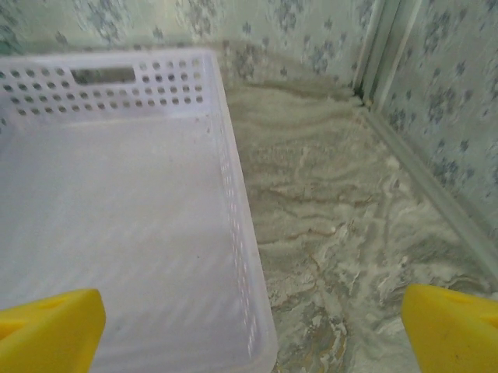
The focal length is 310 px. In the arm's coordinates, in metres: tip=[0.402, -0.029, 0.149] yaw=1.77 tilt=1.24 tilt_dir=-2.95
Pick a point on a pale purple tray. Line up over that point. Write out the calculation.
Pale purple tray: at (117, 232)
Going straight down, the gripper lands at: (252, 354)
Gap right in the image ~ -0.115 m
Gap up in the image ~ 0.120 m
Image right, in the arm's axes = (cos(yaw), sin(yaw)) = (cos(1.77), sin(1.77)) = (-0.198, 0.980)
Image up, in the arm's axes = (-sin(yaw), cos(yaw)) = (-0.980, -0.198)
Move = gap right * image right + gap up * image up = -0.115 * (-0.198, 0.980) + 0.120 * (-0.980, -0.198) = (-0.095, -0.136) m
New position = tip + move = (0.402, -0.029) + (-0.095, -0.136) = (0.307, -0.165) m
Length of the move = sqrt((-0.095)**2 + (-0.136)**2) = 0.166 m
Lined up to begin with (within 0.02 m)? 0.166 >= 0.02, so no
